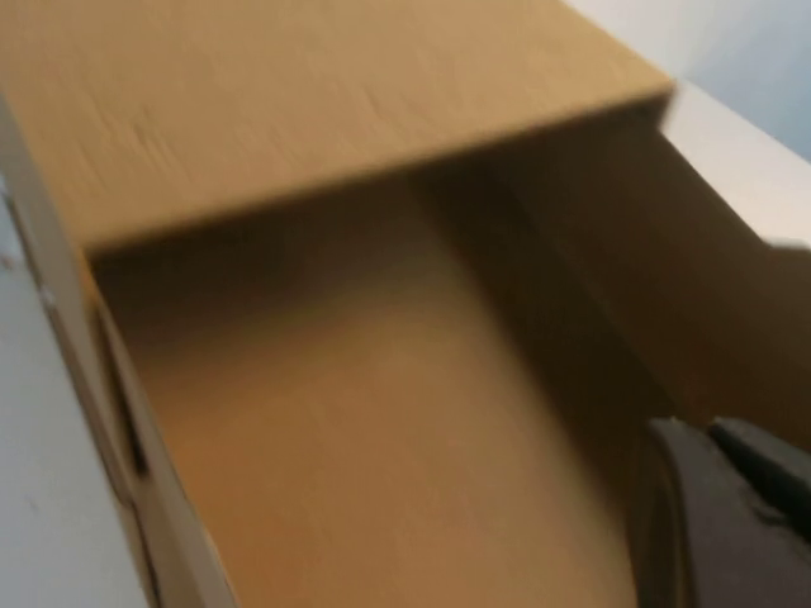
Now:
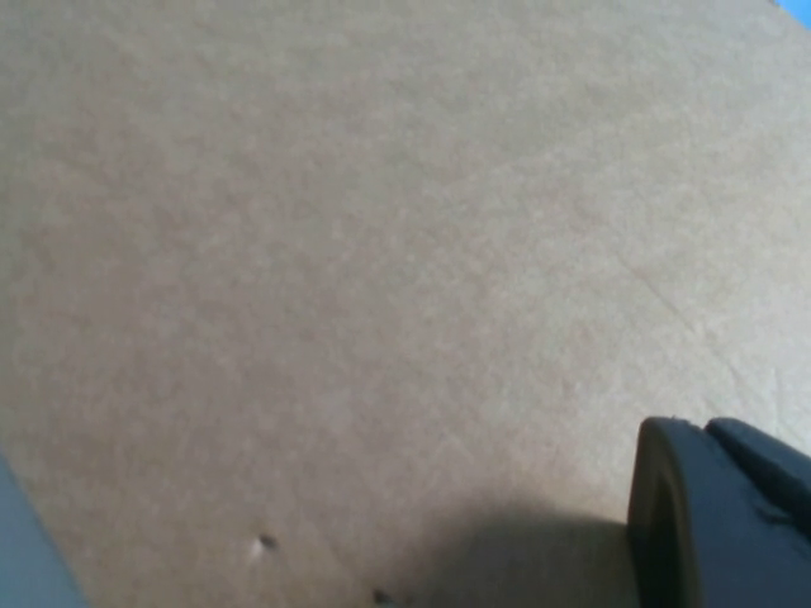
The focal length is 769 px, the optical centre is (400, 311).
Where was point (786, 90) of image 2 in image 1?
out of view
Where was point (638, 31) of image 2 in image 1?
out of view
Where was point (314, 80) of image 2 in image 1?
out of view
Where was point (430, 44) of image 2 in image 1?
out of view
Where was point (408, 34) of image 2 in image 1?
out of view
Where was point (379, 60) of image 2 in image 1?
out of view
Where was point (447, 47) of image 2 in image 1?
out of view
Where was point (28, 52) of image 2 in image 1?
out of view
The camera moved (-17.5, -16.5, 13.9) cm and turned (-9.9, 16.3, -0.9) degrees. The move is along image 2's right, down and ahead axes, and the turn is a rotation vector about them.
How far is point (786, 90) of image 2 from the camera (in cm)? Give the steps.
Match in image 1: out of view, so can't triangulate
Depth by eye ≈ 22.6 cm
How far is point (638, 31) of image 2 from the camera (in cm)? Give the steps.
Match in image 1: out of view, so can't triangulate
Depth by eye ≈ 21.6 cm
